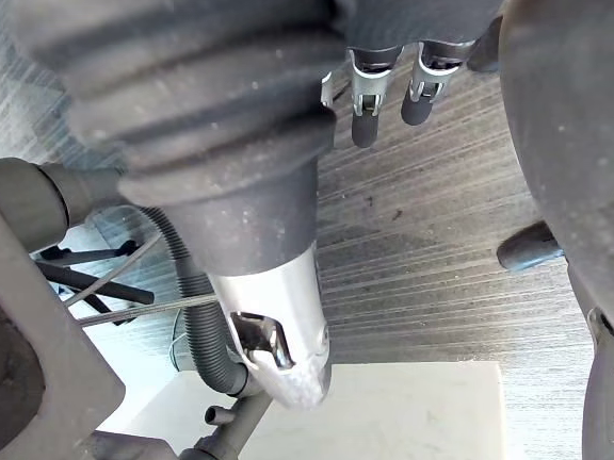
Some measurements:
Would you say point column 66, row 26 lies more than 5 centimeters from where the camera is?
no

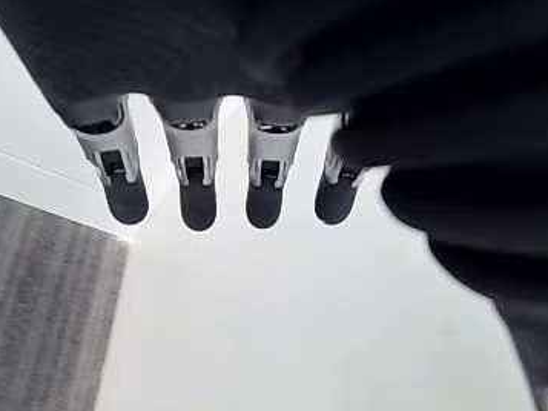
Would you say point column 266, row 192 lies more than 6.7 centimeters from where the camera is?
yes

